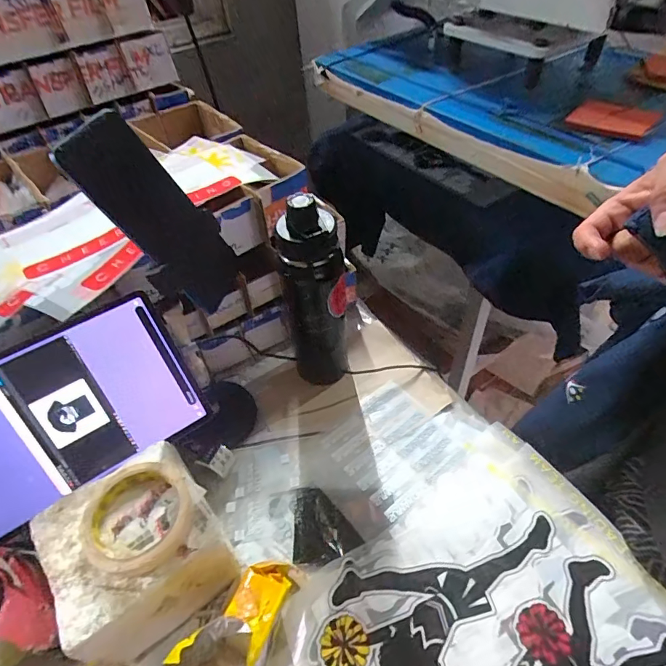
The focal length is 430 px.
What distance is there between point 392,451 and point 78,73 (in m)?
0.757

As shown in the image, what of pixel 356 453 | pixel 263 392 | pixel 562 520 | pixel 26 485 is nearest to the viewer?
pixel 26 485

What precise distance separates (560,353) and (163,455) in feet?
1.876

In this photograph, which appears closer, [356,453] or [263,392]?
[356,453]

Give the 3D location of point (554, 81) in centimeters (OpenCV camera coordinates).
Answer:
(35.1, -40.0, 68.3)

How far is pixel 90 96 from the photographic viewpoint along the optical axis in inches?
28.62

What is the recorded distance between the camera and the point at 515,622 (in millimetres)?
425

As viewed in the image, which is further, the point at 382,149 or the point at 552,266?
the point at 382,149

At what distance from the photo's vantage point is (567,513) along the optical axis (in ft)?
1.546

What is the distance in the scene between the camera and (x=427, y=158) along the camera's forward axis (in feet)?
2.609

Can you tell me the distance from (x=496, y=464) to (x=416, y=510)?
114mm

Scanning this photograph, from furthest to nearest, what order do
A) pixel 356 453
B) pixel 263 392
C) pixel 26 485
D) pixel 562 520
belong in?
pixel 263 392, pixel 356 453, pixel 562 520, pixel 26 485

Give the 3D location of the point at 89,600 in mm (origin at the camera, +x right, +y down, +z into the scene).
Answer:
(-202, 222, 358)

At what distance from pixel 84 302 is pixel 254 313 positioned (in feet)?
0.813

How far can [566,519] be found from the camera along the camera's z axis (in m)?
0.469

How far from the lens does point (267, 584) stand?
40.6 centimetres

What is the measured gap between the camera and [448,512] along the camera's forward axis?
0.502 metres

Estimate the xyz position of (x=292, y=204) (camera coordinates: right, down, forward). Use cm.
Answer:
(-4.2, -13.3, 44.5)

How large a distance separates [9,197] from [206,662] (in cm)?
65.8

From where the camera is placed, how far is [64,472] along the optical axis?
0.431 m

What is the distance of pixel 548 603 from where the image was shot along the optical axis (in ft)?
1.423

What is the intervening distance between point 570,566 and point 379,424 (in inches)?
10.13

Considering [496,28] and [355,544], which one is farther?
[496,28]
